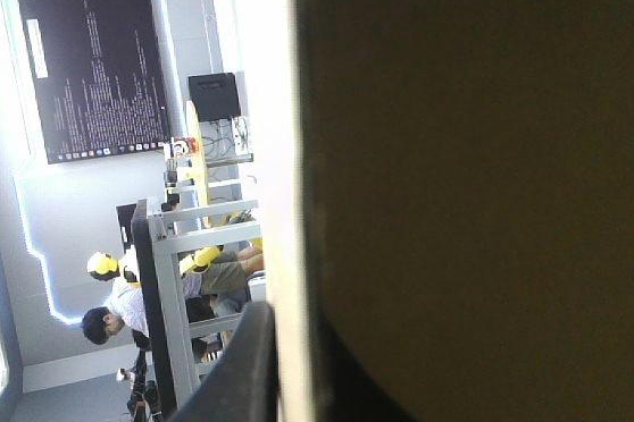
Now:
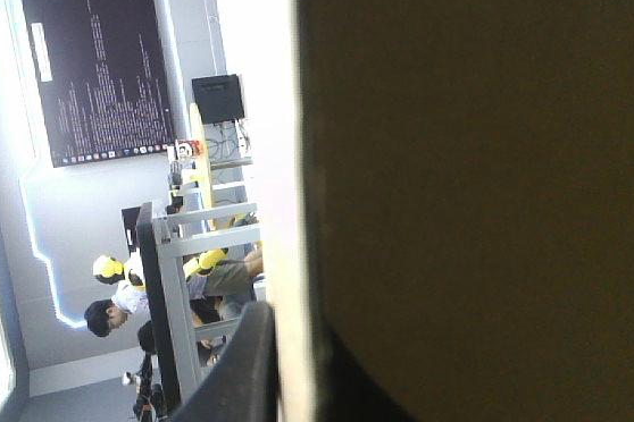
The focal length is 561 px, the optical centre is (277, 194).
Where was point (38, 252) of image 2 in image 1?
[32, 249]
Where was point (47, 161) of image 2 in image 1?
[42, 158]
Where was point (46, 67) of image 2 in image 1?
[41, 64]
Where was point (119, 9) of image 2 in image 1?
[116, 6]
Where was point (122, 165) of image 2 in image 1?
[117, 162]
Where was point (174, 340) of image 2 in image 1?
[169, 337]
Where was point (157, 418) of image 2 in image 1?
[151, 414]
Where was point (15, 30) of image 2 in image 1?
[10, 26]
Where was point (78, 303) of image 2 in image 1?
[73, 299]
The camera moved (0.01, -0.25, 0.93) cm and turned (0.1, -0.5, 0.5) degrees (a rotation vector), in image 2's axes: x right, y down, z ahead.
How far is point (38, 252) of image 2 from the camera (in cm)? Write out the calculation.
Same point in image 1: (32, 249)
Lens distortion: small
Corrected for the turn = (32, 249) rotated by (-0.1, 0.5, -0.5) degrees = (38, 252)
Disparity in x = 38 − 38 = 0 px, too small to triangulate
Depth ≈ 560.4 cm
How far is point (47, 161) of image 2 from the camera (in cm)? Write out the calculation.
Same point in image 1: (42, 158)
Lens distortion: small
Corrected for the turn = (42, 158) rotated by (-0.1, 0.5, -0.5) degrees = (47, 161)
Disparity in x = 47 − 47 = 0 px, too small to triangulate
Depth ≈ 559.0 cm
